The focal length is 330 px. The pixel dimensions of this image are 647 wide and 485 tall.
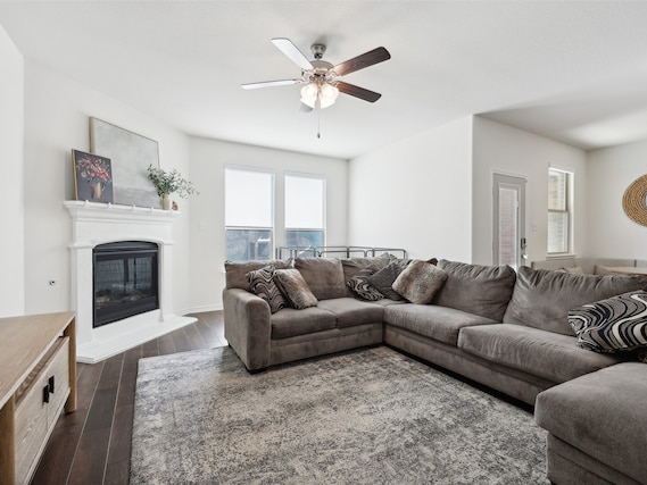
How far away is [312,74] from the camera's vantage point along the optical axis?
2.47 m

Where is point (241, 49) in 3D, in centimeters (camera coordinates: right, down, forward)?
(-65, -154, 259)

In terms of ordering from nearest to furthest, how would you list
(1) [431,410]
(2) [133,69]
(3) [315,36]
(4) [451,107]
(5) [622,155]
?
1. (1) [431,410]
2. (3) [315,36]
3. (2) [133,69]
4. (4) [451,107]
5. (5) [622,155]

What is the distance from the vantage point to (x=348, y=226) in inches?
254

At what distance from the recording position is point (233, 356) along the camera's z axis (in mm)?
2999

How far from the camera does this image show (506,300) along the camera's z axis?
288cm

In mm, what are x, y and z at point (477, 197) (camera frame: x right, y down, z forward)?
(1922, -570, 4117)

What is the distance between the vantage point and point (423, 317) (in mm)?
2809

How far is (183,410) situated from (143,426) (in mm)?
234

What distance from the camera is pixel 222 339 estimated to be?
11.6 feet

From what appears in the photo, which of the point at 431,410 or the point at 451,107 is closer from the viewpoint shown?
the point at 431,410

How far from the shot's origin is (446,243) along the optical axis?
443 cm

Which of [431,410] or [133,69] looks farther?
[133,69]

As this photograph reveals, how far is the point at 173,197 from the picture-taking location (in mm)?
4557

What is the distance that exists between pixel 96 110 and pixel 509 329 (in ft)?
14.3

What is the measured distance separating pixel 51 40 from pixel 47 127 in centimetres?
81

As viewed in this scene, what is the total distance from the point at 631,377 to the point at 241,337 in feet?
7.94

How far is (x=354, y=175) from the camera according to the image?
20.6 feet

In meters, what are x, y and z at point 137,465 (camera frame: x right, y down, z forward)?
(-0.90, 1.08, 1.56)

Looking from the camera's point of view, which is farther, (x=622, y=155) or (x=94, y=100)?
(x=622, y=155)

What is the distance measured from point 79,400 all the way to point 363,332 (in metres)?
2.27

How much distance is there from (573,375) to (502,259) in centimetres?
290

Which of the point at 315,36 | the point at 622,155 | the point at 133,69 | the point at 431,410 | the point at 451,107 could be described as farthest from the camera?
the point at 622,155
